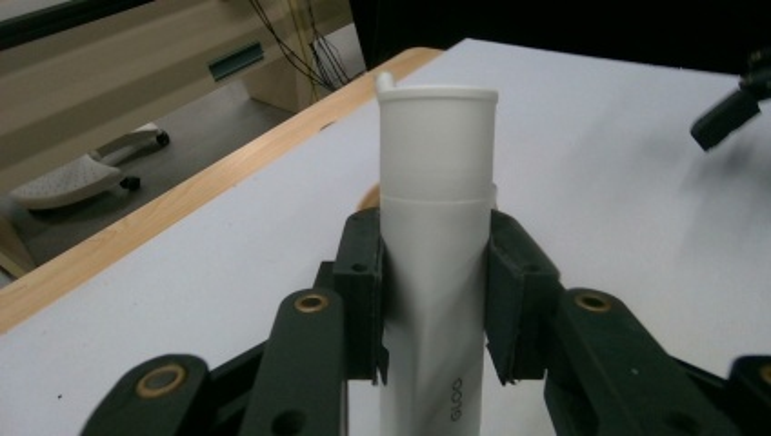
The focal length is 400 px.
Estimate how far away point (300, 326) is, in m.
0.063
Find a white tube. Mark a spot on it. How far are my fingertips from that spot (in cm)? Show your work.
Where the fingertips would meet: pixel (422, 240), depth: about 11.2 cm
White tube: pixel (437, 118), depth: about 8.1 cm
Ahead = object depth - fingertip depth = 8.1 - 11.2 = -3.1 cm
Right of the fingertips: about 0.0 cm
Down from the fingertips: about -2.7 cm
Total distance = sqrt(ahead^2 + right^2 + down^2) = sqrt((-3.1)^2 + 0.0^2 + (-2.7)^2) = 4.1 cm
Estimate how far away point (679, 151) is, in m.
0.326
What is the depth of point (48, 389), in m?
0.247
